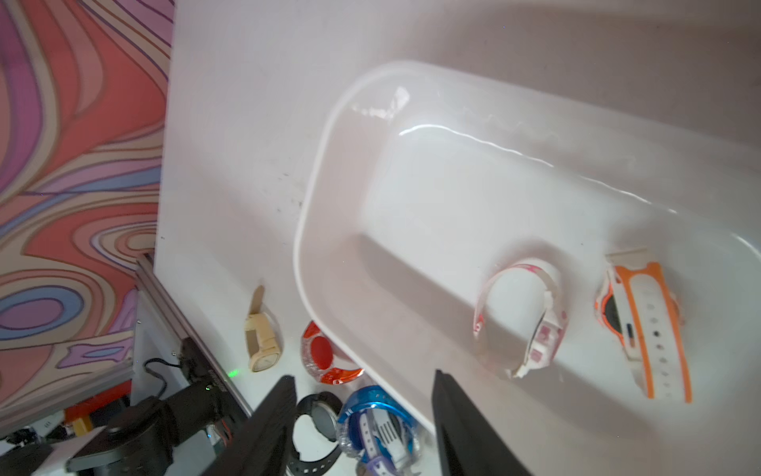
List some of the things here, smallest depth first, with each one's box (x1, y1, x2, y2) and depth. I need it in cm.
1. orange and white watch: [595, 249, 692, 403]; 12.5 cm
2. pink and white watch: [473, 258, 568, 378]; 14.4 cm
3. black watch: [288, 392, 342, 476]; 28.1 cm
4. beige watch: [244, 286, 281, 372]; 31.4 cm

